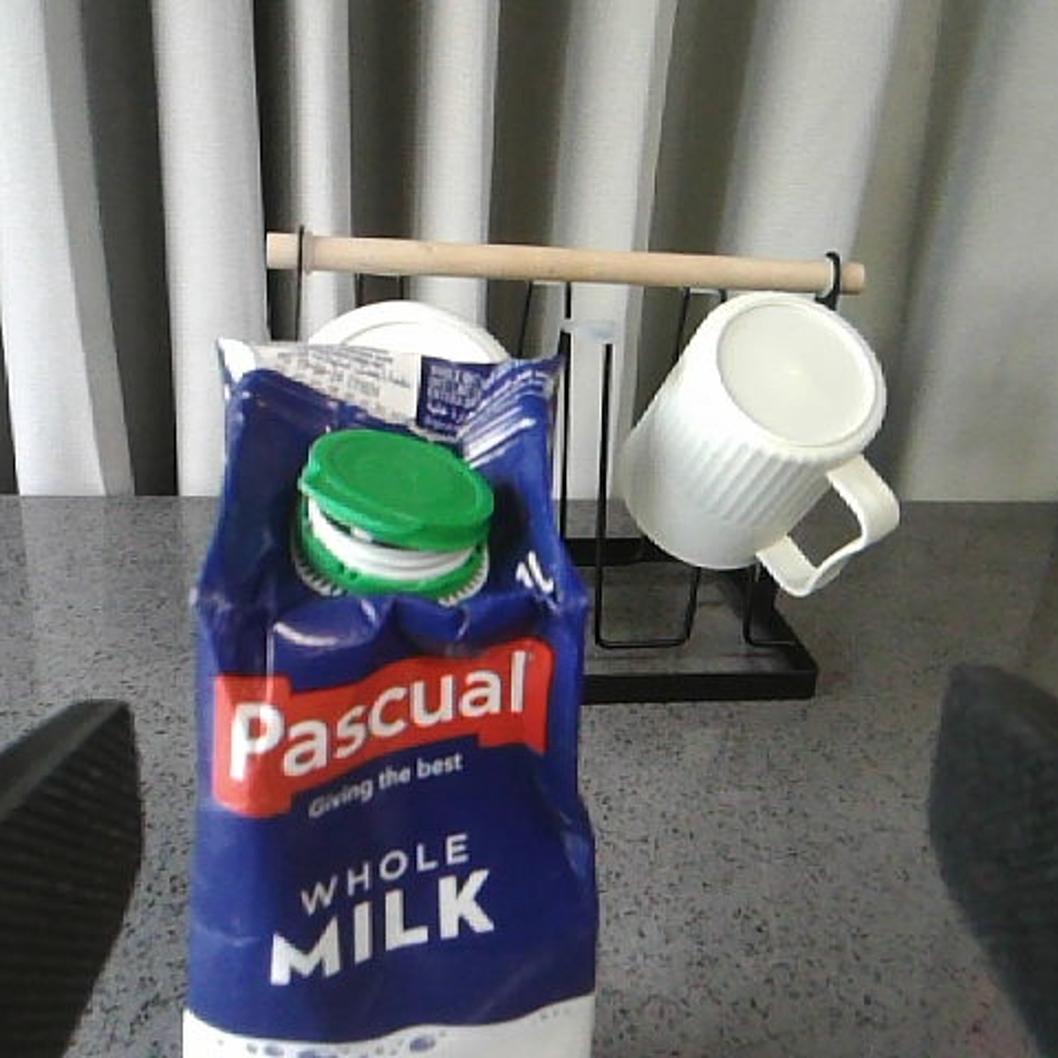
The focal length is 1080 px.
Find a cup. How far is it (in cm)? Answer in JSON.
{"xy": [768, 408], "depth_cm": 39.2}
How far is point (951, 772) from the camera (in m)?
0.115
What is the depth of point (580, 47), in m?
0.547
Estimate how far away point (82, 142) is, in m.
0.531
